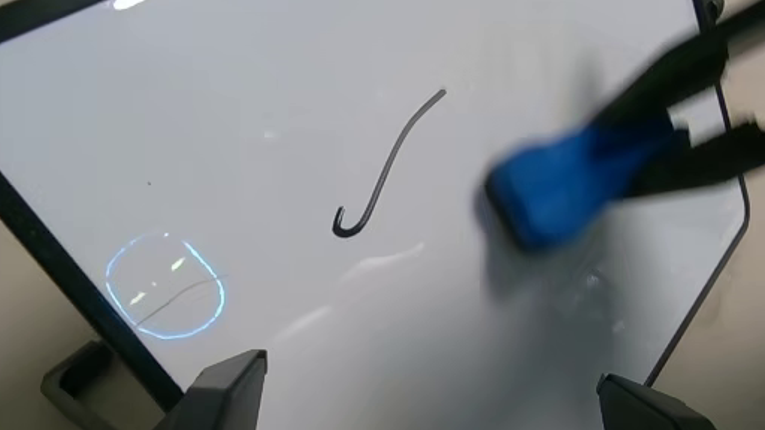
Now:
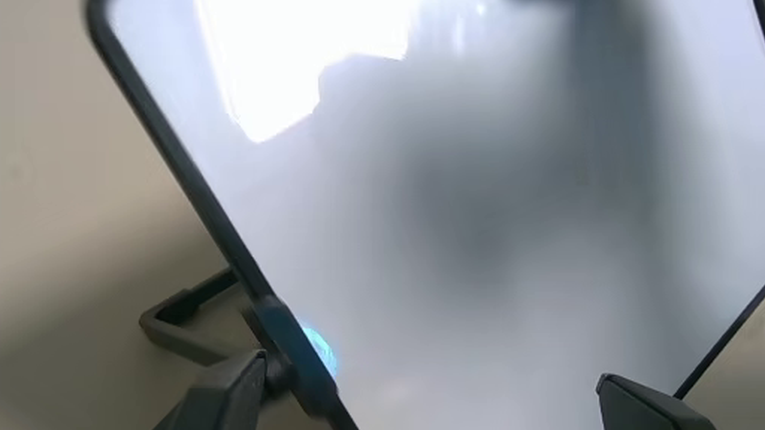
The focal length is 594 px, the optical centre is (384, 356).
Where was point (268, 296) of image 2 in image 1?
moved
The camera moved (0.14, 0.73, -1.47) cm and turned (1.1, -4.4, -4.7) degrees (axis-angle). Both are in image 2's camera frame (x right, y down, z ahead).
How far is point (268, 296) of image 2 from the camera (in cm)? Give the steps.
Match in image 1: it moved, so can't triangulate
Estimated depth ~ 13.6 cm
